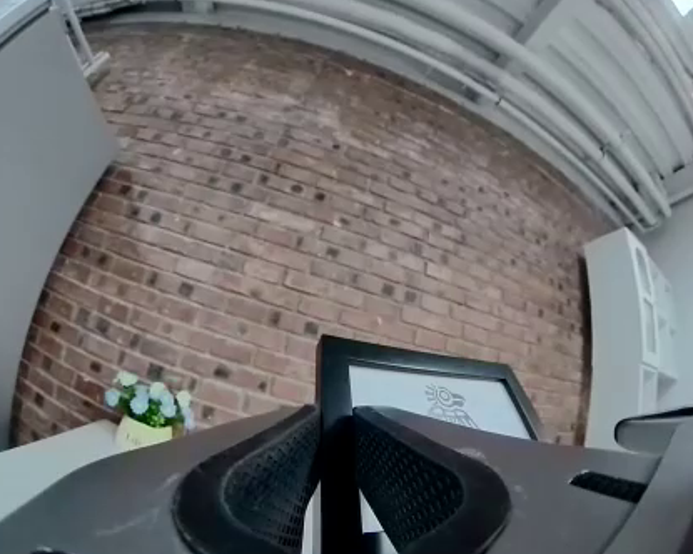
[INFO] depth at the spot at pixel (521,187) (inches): 44.5
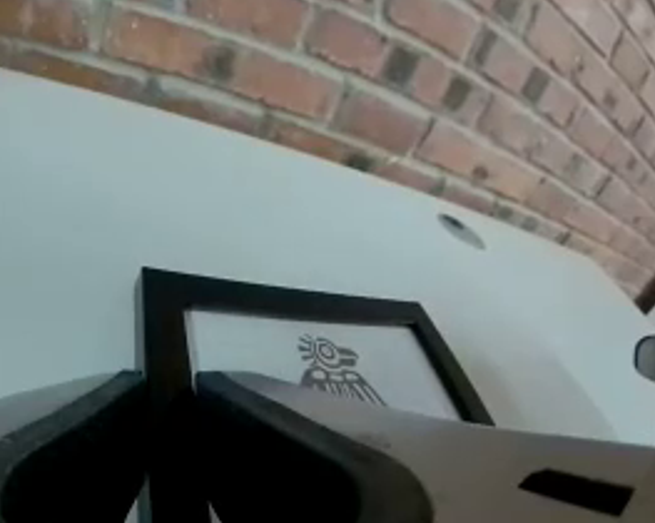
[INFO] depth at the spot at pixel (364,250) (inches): 11.0
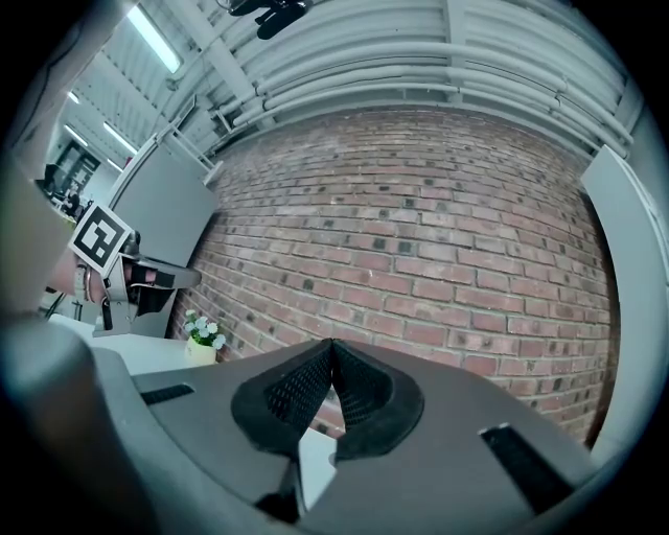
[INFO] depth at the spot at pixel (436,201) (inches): 18.4
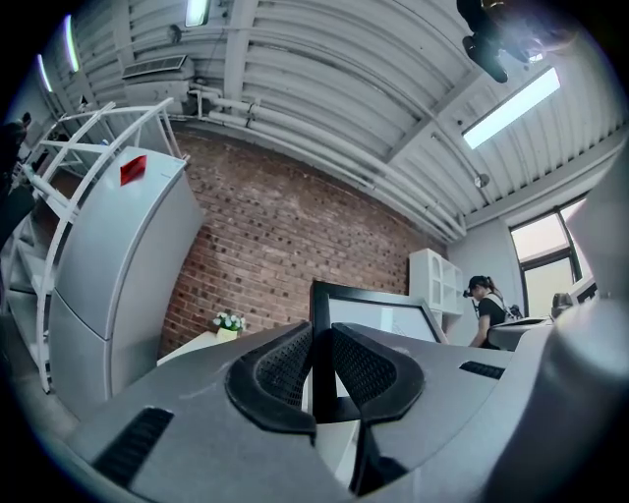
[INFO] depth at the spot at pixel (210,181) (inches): 42.2
